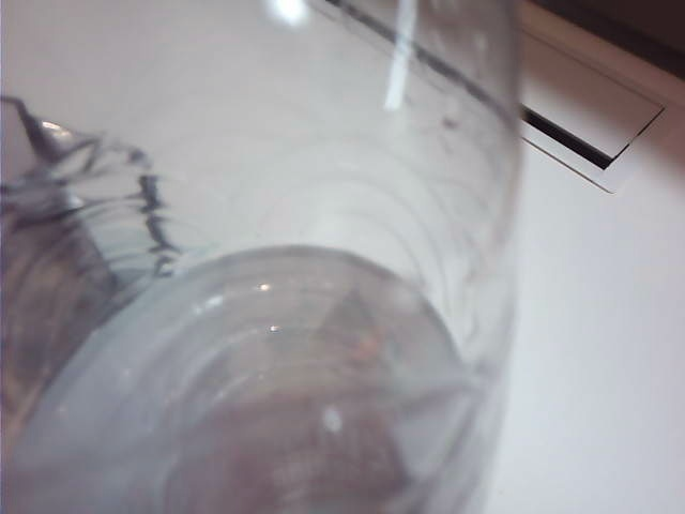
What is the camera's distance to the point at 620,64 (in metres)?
0.362

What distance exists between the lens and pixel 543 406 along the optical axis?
8.33 inches

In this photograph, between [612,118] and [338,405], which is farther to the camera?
[612,118]

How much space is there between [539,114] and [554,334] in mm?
163

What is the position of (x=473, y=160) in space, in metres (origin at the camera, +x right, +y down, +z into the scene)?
(0.078, -0.059, 0.303)

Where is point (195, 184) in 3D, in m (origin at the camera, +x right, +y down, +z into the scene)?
(-0.087, -0.040, 0.276)

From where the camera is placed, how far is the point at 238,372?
0.714ft

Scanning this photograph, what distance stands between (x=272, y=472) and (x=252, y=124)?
0.670ft

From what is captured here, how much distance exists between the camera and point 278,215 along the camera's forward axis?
26.8 centimetres

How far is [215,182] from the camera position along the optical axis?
27.8 centimetres

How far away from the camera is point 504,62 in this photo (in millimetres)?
355

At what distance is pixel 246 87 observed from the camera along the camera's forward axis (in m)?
0.323

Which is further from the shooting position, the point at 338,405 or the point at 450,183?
the point at 450,183

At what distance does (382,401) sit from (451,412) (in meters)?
0.030

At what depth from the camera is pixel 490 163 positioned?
304mm

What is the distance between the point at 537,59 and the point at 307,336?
10.80 inches

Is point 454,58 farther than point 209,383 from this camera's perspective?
Yes

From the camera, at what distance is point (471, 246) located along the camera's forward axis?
0.263 m

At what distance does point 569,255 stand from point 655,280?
4.4cm

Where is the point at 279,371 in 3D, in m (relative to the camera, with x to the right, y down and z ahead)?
(-0.031, 0.052, 0.218)

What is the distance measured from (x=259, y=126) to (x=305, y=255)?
101 mm
